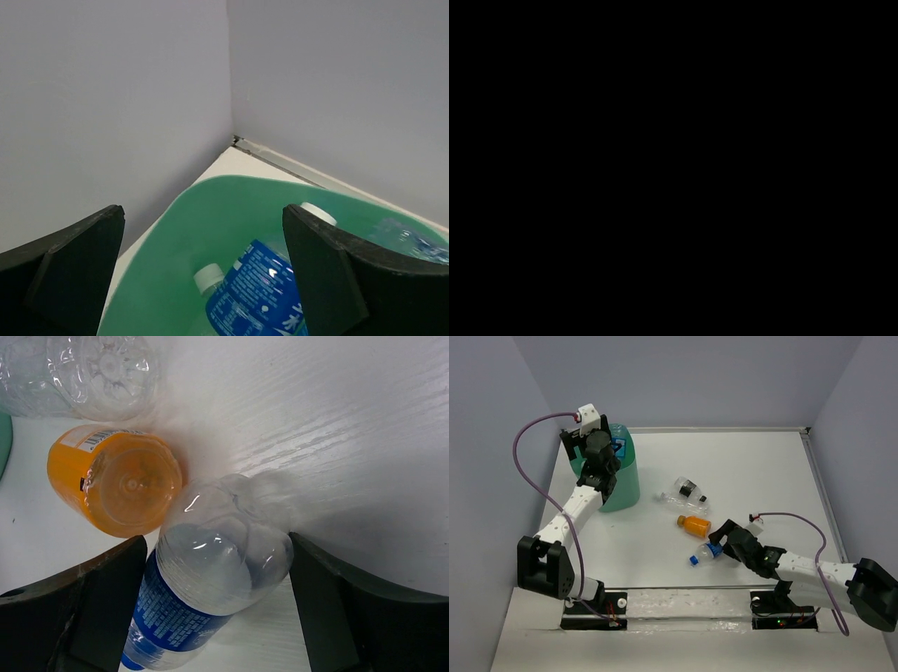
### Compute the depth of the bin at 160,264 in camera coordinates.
237 mm

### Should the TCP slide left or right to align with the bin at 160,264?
left

